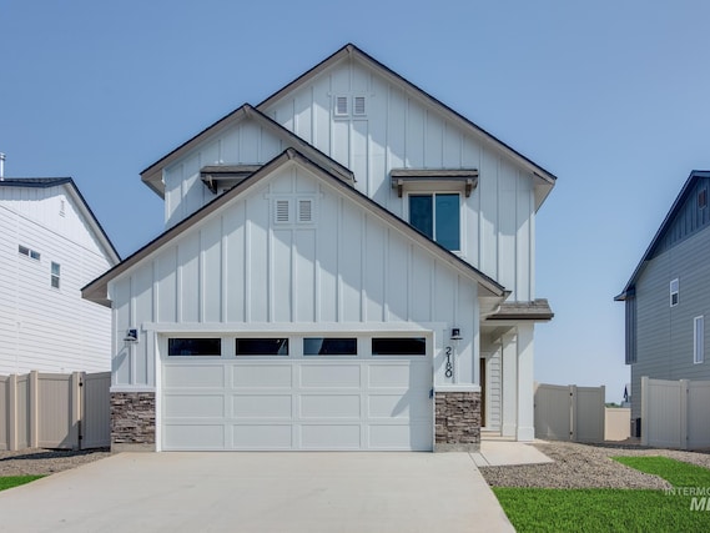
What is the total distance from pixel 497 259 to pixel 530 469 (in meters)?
6.38

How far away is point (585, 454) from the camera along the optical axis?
13.3 metres

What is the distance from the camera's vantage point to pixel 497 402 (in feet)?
59.8

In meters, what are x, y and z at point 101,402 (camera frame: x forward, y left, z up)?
(16.02, 5.61, -3.01)

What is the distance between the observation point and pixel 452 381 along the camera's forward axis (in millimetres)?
13508

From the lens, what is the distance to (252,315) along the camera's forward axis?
44.9 ft

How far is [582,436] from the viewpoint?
761 inches

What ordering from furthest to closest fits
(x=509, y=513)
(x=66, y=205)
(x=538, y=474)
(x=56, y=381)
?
(x=66, y=205), (x=56, y=381), (x=538, y=474), (x=509, y=513)

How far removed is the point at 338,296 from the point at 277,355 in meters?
1.62

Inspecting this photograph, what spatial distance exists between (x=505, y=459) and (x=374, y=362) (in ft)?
9.64

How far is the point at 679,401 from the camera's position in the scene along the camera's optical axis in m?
17.4

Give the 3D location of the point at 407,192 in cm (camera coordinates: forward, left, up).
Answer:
(1710, -124, 175)

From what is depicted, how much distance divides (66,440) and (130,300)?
4.60 meters

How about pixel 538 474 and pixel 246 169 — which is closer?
pixel 538 474

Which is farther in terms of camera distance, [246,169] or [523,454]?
[246,169]

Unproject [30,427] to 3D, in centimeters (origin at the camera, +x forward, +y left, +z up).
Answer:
(1644, 737, -366)

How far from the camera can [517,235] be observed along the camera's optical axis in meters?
16.8

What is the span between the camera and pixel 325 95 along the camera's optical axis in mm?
17613

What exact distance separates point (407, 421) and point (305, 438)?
6.42 ft

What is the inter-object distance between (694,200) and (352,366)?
1529 centimetres

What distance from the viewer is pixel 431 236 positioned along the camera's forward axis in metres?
17.0

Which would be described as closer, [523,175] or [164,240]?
[164,240]

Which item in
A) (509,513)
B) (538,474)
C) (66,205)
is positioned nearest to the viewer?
(509,513)
